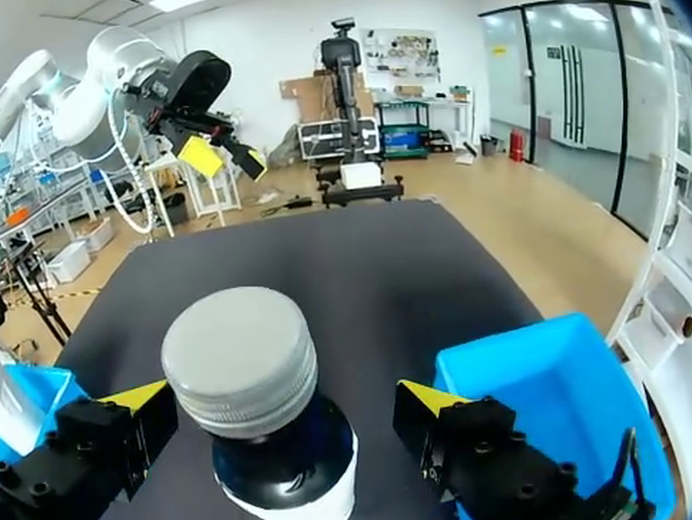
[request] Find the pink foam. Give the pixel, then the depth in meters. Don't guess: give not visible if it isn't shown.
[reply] not visible
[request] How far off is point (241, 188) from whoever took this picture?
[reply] 3.21 metres.
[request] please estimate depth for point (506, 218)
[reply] 2.21 metres.
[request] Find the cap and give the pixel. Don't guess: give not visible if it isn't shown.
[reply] (241, 358)
